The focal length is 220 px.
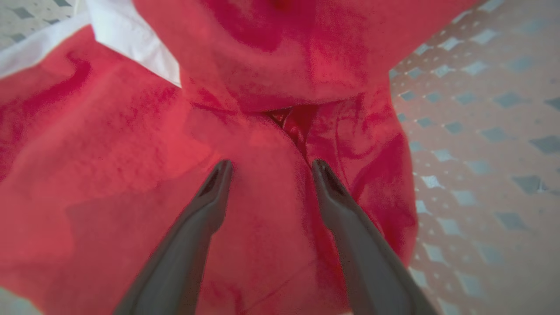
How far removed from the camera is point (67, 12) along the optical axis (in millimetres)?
114
